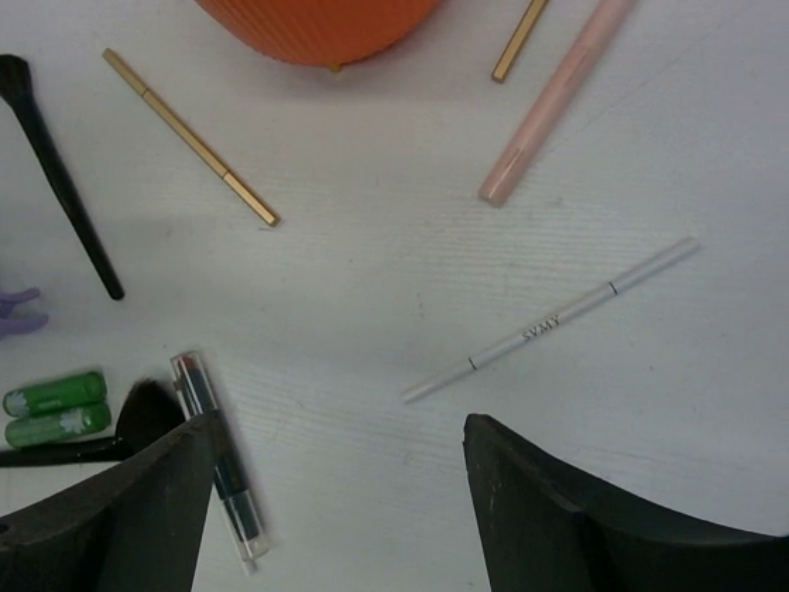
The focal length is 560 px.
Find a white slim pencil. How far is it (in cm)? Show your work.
Pixel: (683, 247)
Opposite edges: (404, 401), (698, 241)
Size in the image = sqrt((698 - 404)**2 + (401 - 241)**2) = 335 px
Actual size ~ 15.5 cm
Distance from the camera = focal length * actual size / size in the image = 560 * 15.5 / 335 = 25.9 cm
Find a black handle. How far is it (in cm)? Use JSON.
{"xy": [103, 448], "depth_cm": 33.1}
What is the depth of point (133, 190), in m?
0.330
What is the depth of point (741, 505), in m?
0.247
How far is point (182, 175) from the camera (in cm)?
32.0
